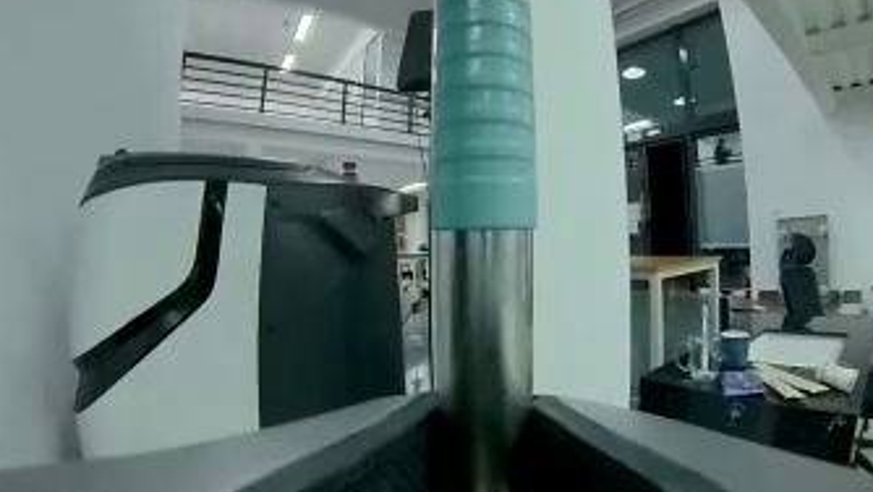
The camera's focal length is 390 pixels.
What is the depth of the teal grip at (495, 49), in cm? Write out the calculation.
Actual size: about 2.5 cm
Edges: (435, 49), (531, 49)
Apparent size = 531 - 435 = 96 px
Depth = focal length * actual size / apparent size = 390 * 2.5 / 96 = 10.2 cm
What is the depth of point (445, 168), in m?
0.098
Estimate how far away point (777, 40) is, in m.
2.537
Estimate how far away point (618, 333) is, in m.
0.540
